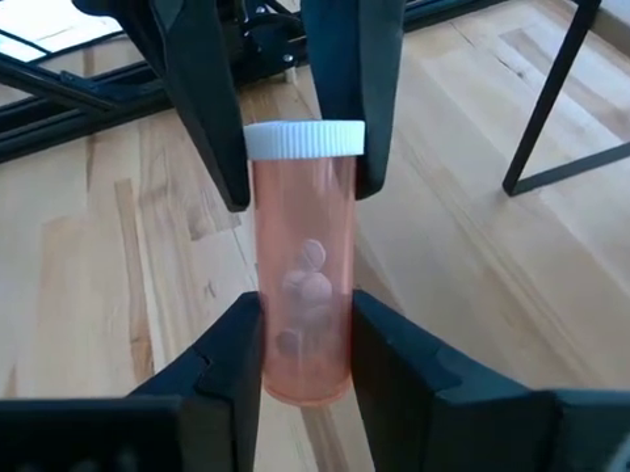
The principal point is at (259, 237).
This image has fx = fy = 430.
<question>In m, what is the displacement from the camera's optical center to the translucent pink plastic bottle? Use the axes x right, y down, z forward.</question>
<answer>(0.007, -0.017, 0.085)</answer>
